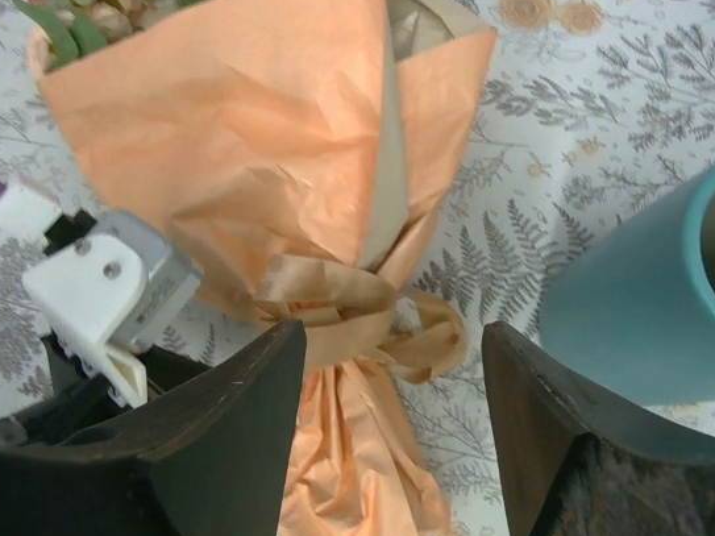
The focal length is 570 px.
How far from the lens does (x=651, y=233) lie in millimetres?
186

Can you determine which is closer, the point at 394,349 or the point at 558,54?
the point at 394,349

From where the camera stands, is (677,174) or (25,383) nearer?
(677,174)

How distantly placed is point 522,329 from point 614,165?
130mm

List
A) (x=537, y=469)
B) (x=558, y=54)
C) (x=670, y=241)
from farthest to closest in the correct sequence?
(x=558, y=54)
(x=670, y=241)
(x=537, y=469)

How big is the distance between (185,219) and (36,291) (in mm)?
135

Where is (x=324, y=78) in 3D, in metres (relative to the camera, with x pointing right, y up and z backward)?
(-0.018, 0.107, -0.323)

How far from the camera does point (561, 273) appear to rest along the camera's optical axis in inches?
13.18

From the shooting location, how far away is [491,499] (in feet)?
1.146

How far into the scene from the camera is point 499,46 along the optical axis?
1.334 feet

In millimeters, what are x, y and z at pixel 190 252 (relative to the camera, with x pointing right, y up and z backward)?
(-98, 9, -345)

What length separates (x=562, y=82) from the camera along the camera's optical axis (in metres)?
0.394

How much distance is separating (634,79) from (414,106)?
17.1 cm

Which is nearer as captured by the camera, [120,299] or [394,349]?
[120,299]

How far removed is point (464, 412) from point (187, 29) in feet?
0.949

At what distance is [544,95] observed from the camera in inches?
15.53

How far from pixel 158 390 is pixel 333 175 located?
5.85 inches

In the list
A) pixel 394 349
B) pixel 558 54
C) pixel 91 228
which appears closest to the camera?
pixel 91 228

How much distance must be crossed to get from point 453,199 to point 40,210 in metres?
0.255

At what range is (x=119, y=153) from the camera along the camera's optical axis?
384 millimetres

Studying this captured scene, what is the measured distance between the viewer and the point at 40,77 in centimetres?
41.4

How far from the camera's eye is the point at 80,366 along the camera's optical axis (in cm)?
25.6

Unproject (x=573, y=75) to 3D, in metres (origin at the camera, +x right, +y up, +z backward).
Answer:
(0.154, 0.137, -0.394)
